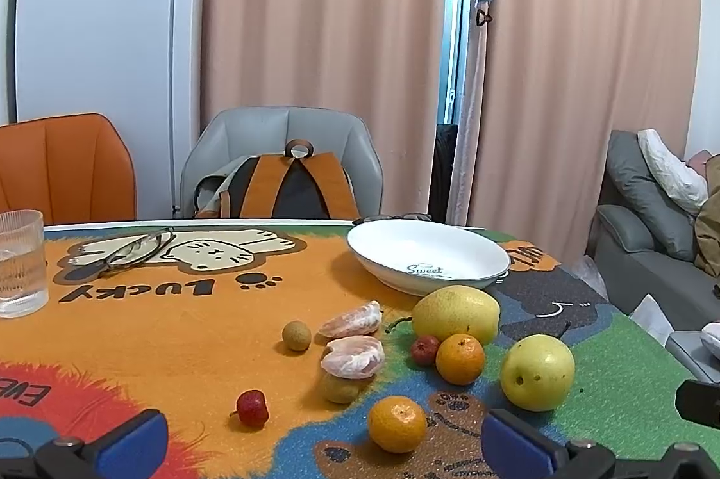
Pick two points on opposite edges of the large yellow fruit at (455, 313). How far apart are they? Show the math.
True size ≈ 7.7 cm
Opposite edges: (413, 310), (499, 317)
Size in pixels = √((499 - 413)² + (317 - 310)²) = 86 px
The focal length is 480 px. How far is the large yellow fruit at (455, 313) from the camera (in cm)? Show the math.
Distance = focal length · true size / size in pixels = 480 · 7.7 / 86 = 43.0 cm
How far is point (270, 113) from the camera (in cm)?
111.5
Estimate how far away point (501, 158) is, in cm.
182.4
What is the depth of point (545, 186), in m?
1.912
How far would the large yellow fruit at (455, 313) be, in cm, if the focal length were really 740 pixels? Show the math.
Distance = focal length · true size / size in pixels = 740 · 7.7 / 86 = 66.3 cm
